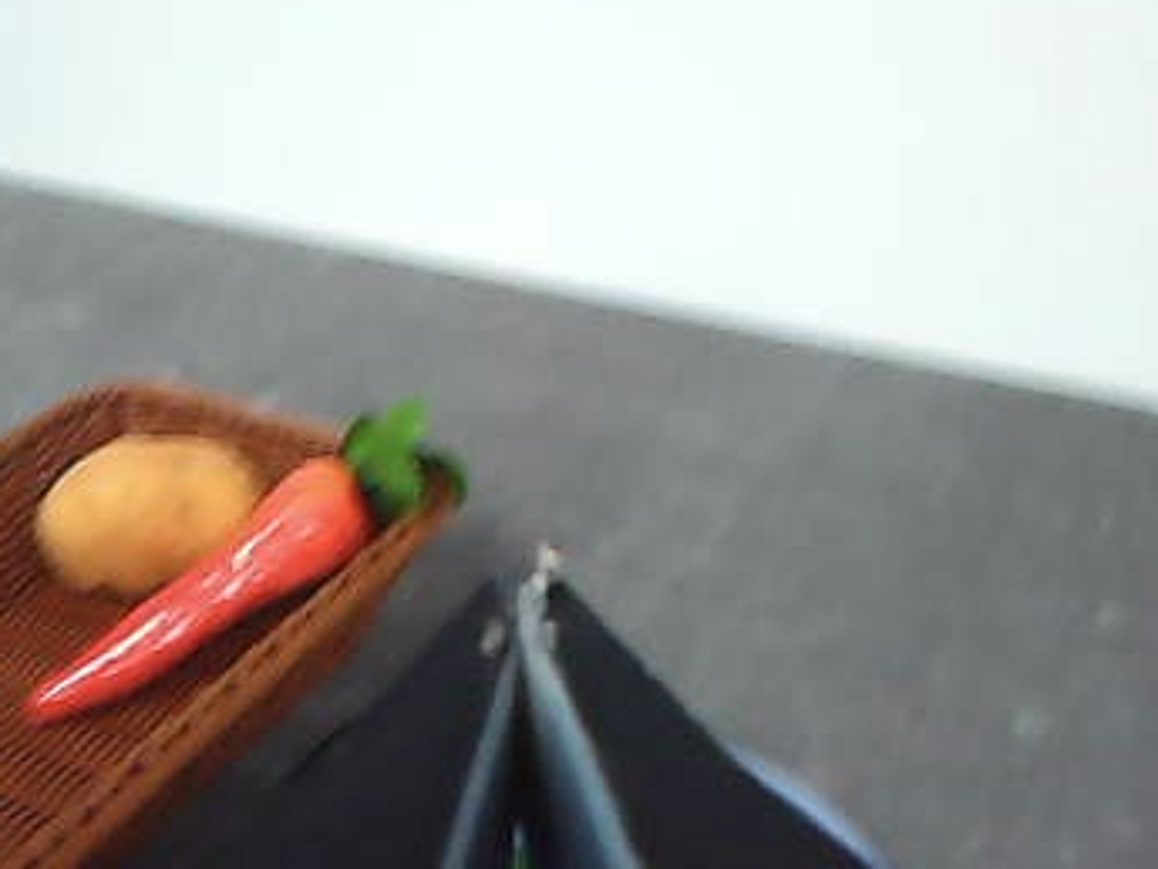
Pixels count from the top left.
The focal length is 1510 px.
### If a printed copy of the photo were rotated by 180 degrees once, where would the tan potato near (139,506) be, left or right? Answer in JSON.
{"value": "right"}

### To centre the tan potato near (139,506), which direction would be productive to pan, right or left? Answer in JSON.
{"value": "left"}

